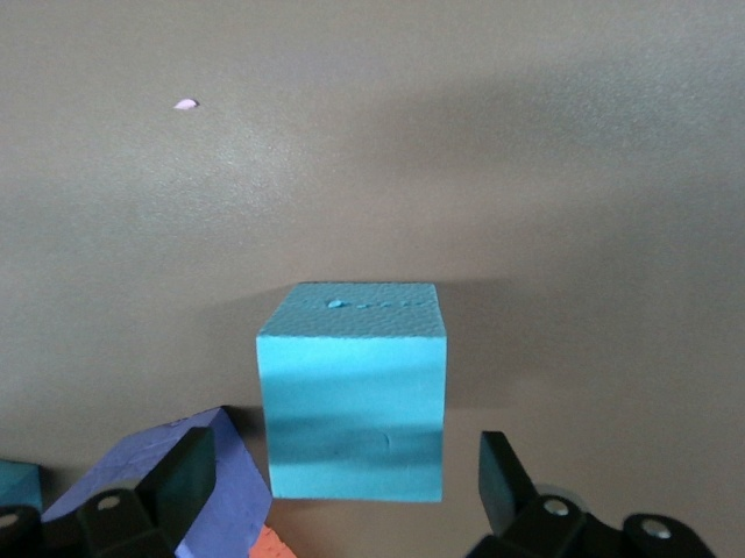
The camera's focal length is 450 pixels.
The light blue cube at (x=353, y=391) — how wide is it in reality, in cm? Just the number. 5.9
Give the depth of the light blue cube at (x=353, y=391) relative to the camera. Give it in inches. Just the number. 5.7
